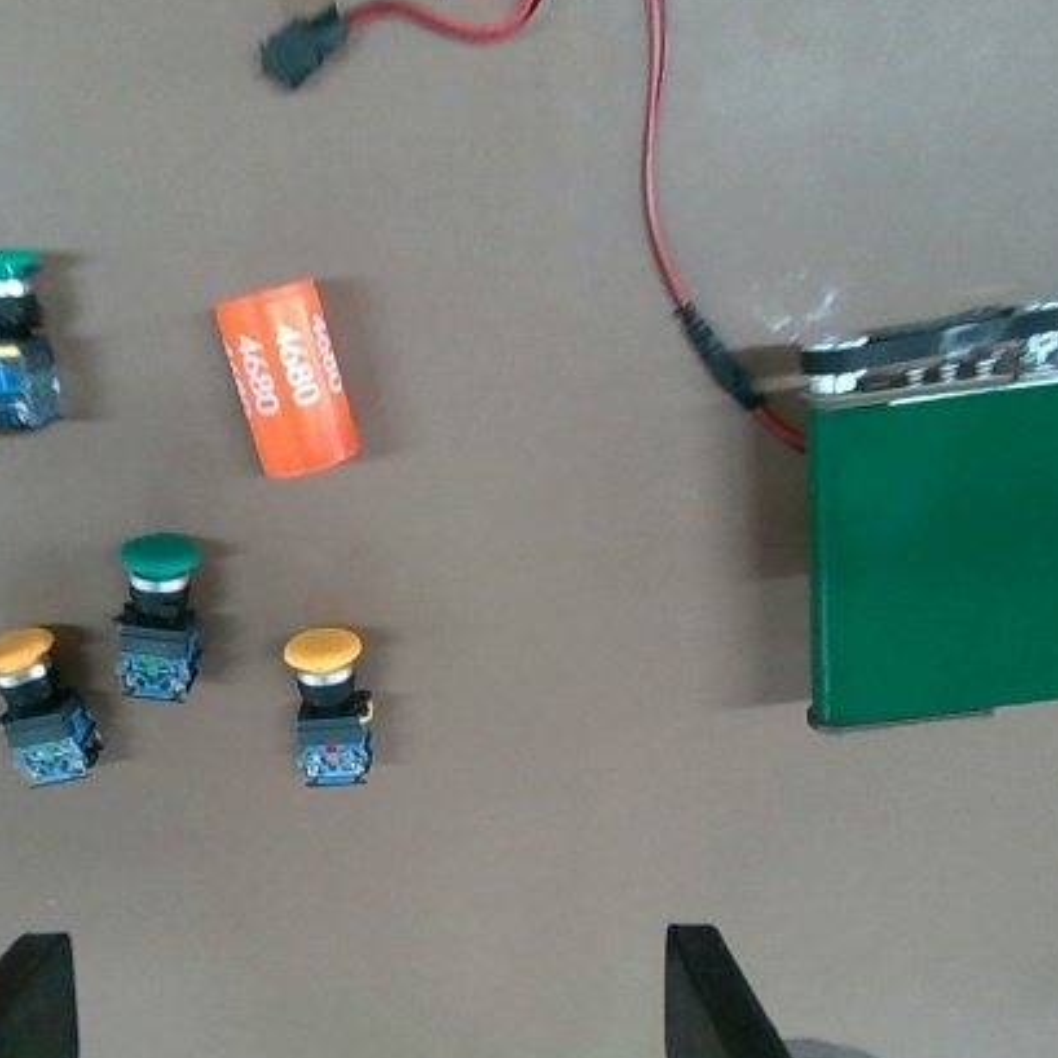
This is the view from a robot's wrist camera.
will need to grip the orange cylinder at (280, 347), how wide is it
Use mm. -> 46mm
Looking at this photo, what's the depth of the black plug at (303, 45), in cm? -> 41.8cm
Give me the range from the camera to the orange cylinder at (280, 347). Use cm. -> 43.1cm
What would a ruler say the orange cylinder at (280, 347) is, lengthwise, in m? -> 0.079m
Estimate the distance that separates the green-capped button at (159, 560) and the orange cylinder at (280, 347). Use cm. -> 12.3cm
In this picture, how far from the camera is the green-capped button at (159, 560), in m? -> 0.480m
